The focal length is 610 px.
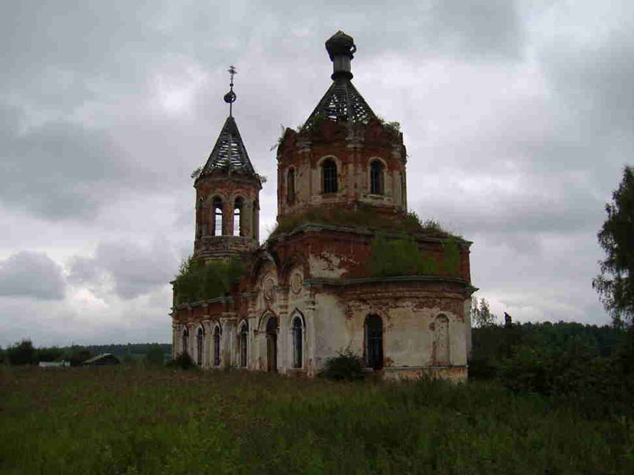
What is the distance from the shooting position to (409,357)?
1889 centimetres

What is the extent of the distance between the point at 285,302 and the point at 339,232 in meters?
3.19

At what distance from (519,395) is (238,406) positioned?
5408mm

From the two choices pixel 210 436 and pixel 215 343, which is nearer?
pixel 210 436

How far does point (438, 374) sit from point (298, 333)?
507 centimetres

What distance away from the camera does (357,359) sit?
765 inches

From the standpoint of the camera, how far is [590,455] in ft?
24.1

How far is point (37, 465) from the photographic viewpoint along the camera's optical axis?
24.0 ft

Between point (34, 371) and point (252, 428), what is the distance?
71.1ft

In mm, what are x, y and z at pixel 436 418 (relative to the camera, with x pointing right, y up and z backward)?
(1891, -2867, -9672)

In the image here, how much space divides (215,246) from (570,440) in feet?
86.1

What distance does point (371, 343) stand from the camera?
19.9 meters

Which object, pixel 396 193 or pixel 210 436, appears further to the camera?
pixel 396 193

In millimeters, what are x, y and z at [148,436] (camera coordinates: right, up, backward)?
(-2328, -2749, -8445)

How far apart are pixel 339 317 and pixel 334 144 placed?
7.05 meters

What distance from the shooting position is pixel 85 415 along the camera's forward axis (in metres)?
10.9

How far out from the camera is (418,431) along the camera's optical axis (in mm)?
8828

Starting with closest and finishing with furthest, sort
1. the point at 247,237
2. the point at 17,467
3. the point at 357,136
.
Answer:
the point at 17,467
the point at 357,136
the point at 247,237

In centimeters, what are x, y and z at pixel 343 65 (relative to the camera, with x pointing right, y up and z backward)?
(114, 738, -2625)

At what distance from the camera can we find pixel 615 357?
38.4 ft

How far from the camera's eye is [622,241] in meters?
27.3

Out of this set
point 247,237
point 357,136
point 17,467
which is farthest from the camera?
point 247,237
